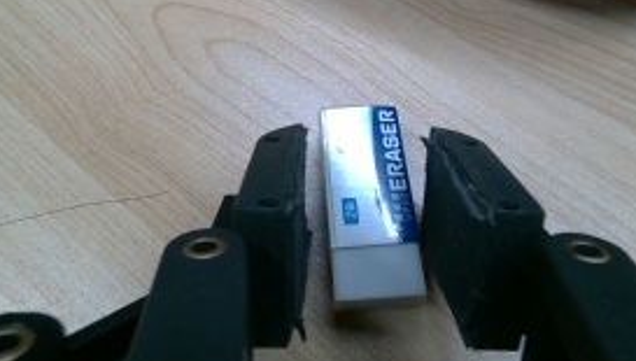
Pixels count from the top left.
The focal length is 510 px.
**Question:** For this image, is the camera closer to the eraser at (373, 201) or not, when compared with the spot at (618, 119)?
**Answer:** yes

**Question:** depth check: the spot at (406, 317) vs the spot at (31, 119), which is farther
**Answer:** the spot at (31, 119)

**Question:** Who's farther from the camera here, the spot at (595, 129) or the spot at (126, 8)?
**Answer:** the spot at (126, 8)

